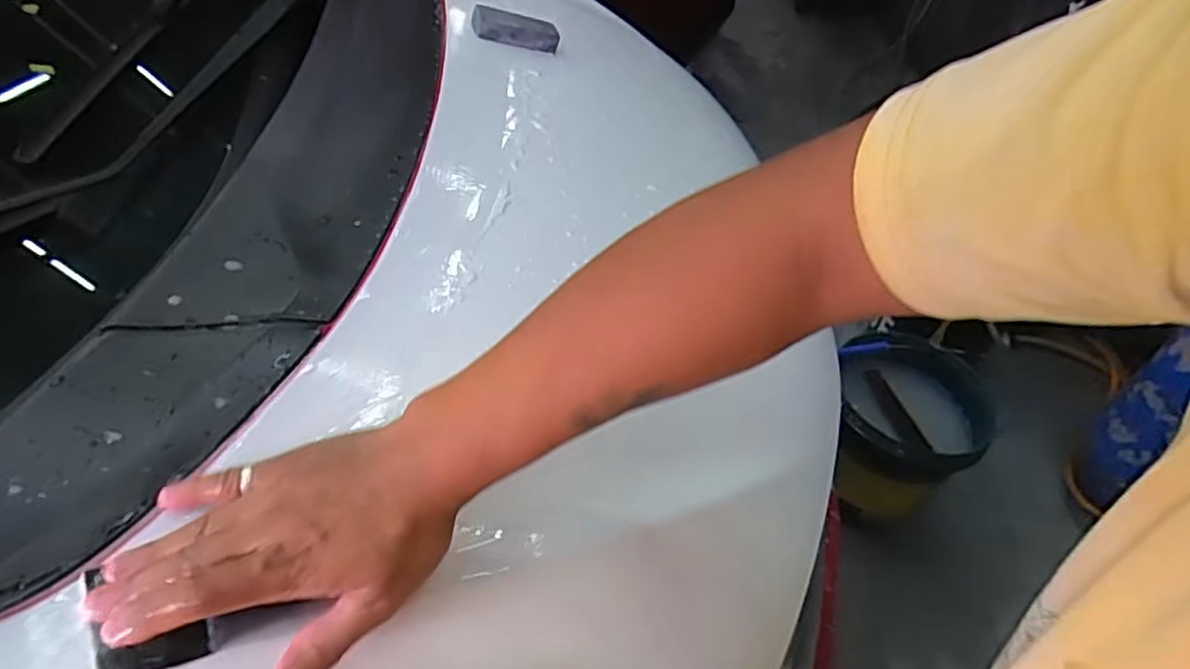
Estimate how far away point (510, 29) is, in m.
0.845
